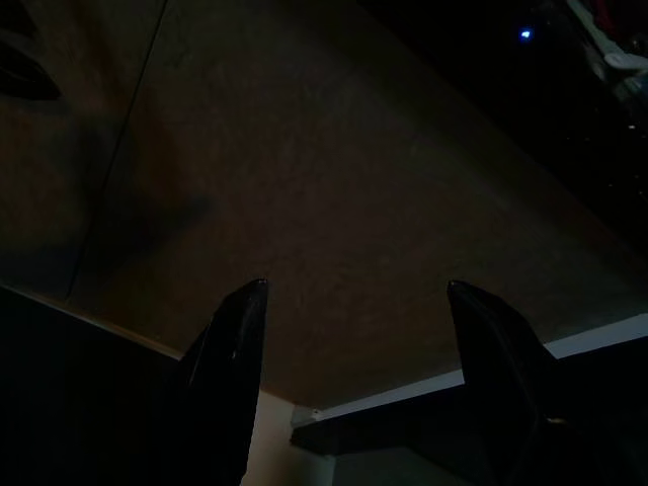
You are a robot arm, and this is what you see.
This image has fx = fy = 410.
**Compute the depth of the spot at (189, 176) in camera coordinates.**
about 42.5 cm

**What is the distance between the camera and the spot at (191, 373)?**
about 7.6 cm

**Between the spot at (412, 67) and the spot at (563, 262), which is nearer the lens?**
the spot at (412, 67)

**Estimate how far the spot at (412, 67) lies from the spot at (505, 220) in the physical scene.**
about 17.1 cm

